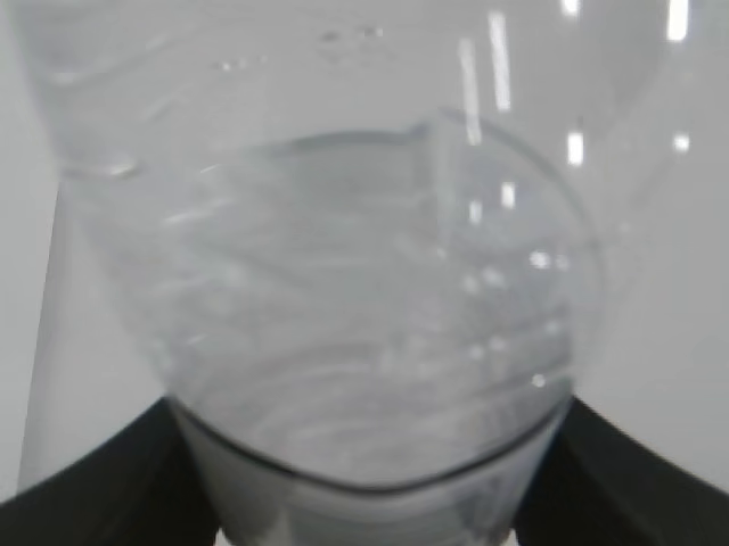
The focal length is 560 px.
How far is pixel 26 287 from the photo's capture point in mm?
368

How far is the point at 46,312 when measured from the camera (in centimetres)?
35.9

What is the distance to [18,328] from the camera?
361 mm

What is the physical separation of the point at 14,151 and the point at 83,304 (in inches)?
4.85

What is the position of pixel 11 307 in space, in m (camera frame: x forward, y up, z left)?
(0.365, -0.036, 0.230)

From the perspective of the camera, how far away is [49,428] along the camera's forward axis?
34.3 cm

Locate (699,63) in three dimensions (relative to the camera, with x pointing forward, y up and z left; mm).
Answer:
(336, 113, -198)

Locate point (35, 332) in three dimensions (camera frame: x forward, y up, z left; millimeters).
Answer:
(357, -51, 210)

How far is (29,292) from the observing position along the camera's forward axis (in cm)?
36.6

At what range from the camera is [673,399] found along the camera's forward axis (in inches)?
12.04

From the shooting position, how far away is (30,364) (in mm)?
353

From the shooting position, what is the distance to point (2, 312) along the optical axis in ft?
1.199

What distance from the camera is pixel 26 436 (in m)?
0.345
